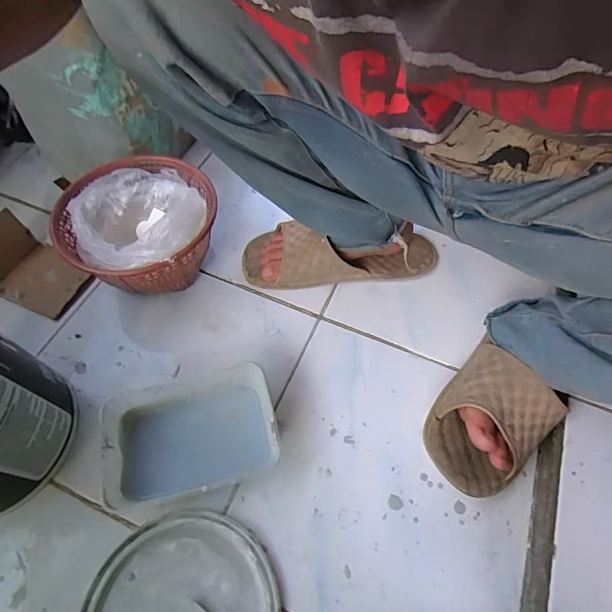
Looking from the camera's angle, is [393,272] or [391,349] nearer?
[391,349]

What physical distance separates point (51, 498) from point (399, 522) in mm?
365

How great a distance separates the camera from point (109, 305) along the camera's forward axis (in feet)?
1.773

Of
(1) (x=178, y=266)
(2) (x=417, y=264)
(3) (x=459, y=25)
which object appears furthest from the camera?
(2) (x=417, y=264)

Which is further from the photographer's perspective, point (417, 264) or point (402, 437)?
point (417, 264)

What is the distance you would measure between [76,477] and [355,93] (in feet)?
1.526

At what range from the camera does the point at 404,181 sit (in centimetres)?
37.0

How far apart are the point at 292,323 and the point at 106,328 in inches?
9.57

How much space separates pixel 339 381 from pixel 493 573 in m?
0.238

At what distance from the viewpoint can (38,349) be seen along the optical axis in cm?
51.0

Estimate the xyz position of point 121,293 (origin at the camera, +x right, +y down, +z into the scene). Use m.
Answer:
(-0.249, -0.017, 0.541)

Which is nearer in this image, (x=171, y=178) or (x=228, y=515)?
(x=228, y=515)

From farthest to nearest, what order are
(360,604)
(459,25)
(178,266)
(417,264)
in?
(417,264) > (178,266) > (360,604) > (459,25)

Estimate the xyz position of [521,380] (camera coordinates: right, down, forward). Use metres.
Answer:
(0.214, 0.074, 0.399)

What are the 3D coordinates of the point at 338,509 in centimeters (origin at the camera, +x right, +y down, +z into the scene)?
(3.4, 21.0, 41.4)

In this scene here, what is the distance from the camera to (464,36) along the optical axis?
0.154 meters

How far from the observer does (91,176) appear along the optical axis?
51.4cm

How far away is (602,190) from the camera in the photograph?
0.864 ft

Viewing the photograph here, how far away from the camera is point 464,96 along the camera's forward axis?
182mm

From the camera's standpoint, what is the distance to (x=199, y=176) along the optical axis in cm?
51.4

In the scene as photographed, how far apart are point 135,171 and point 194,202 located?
118 mm

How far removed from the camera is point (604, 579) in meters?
0.359

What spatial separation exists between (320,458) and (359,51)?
1.237ft
